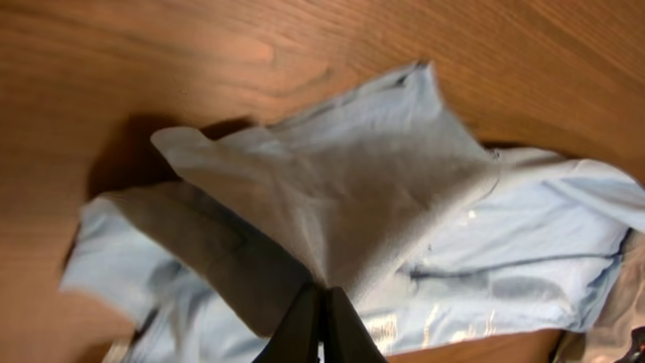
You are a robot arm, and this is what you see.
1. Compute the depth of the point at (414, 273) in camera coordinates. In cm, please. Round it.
around 32 cm
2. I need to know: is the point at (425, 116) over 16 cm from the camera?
yes
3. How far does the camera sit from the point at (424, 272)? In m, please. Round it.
around 0.33 m
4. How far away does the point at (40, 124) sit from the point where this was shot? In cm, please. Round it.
around 15 cm
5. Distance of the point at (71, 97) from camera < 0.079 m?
no
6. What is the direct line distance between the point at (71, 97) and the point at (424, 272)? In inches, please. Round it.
around 12 in
